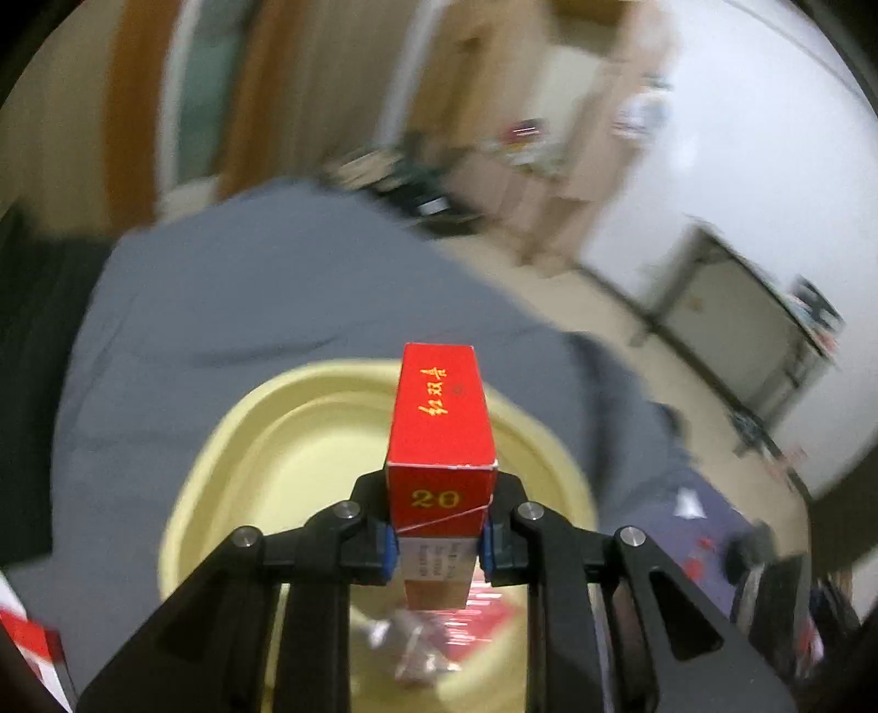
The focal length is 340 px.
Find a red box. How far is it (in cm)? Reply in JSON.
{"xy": [442, 428], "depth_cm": 7.9}
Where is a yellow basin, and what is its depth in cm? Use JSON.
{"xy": [230, 467], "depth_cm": 17.1}
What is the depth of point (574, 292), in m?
1.633
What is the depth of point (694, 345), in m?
1.500
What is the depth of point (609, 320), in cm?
154.2
